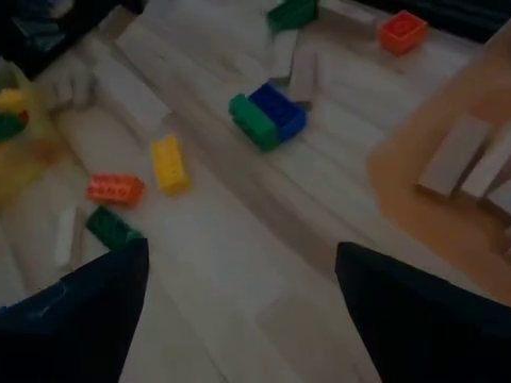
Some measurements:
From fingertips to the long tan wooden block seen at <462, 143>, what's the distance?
0.265 m.

